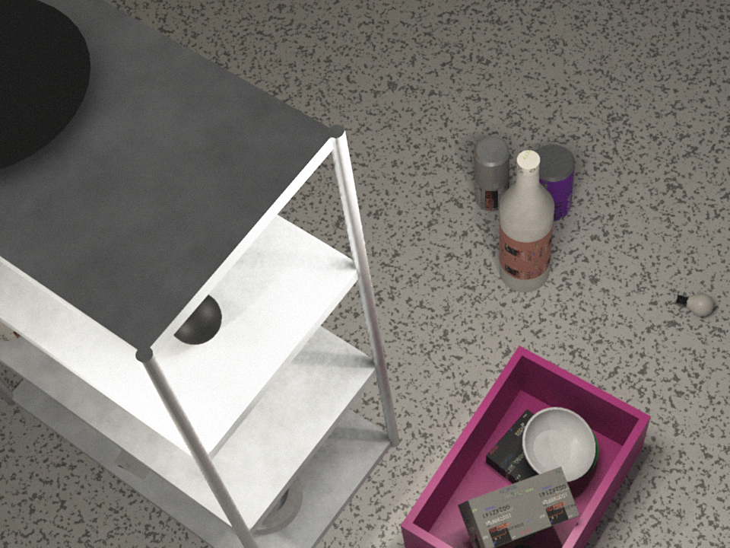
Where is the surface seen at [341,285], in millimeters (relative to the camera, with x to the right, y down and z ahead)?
(-26, 13, 1393)

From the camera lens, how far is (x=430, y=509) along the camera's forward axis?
172.9 centimetres

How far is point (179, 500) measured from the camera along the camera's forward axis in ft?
5.98

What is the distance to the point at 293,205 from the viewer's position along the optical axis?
206.4 centimetres

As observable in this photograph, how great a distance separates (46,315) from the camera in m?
1.41

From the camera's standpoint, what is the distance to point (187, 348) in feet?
4.50

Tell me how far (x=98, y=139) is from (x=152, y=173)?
67 mm

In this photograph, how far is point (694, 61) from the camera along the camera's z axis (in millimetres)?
2129

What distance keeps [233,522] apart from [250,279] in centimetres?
27.9

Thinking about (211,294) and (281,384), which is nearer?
(211,294)

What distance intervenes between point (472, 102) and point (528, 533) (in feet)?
2.59

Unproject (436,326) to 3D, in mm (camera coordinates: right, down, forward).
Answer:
(107, 78, 1938)

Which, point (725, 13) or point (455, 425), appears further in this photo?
point (725, 13)

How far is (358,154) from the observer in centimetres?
209.9

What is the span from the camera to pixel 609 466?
5.928 ft

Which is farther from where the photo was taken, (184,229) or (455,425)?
(455,425)

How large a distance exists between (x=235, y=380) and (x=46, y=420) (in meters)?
0.65
